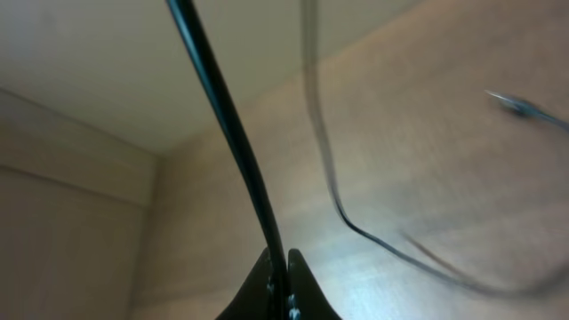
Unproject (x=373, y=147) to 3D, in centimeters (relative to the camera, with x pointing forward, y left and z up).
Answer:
(30.4, -9.3, 1.4)

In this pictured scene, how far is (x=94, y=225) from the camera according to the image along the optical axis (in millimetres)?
468

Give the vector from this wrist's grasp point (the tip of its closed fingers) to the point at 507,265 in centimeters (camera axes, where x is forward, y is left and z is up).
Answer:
(10.5, -15.7, -4.0)

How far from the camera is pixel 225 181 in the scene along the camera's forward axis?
444 millimetres

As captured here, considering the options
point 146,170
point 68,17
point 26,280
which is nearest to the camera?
point 68,17

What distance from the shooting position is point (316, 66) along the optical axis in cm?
41.0

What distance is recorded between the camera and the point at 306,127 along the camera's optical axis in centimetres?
37.8

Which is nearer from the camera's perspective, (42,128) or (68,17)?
(68,17)

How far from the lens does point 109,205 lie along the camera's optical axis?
19.61 inches

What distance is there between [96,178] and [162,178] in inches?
4.50

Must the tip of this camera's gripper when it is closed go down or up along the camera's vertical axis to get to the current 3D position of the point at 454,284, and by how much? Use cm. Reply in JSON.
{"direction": "down", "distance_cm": 6.0}

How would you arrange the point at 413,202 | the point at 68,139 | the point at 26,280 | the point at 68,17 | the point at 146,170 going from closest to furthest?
the point at 413,202
the point at 68,17
the point at 26,280
the point at 68,139
the point at 146,170

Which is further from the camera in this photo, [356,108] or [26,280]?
[26,280]

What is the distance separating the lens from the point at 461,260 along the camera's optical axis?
8.59 inches

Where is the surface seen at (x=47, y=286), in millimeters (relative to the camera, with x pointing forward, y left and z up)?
(395, 329, -174)

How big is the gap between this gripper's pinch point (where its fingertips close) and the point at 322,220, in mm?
221

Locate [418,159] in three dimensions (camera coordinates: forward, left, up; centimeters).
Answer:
(26.9, -12.4, 0.1)

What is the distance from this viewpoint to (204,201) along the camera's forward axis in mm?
458

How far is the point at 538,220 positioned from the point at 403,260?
0.099 m

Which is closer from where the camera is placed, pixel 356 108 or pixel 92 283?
pixel 356 108

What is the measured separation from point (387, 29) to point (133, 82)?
36.4 cm

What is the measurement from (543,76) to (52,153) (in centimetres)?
62.5

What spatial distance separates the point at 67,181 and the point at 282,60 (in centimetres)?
39.2

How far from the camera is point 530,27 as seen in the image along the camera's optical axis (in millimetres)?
250

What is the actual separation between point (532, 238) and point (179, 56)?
0.419 m

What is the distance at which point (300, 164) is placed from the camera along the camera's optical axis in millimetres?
360

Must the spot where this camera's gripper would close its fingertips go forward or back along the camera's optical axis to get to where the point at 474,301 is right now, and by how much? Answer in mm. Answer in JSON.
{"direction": "forward", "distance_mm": 109}
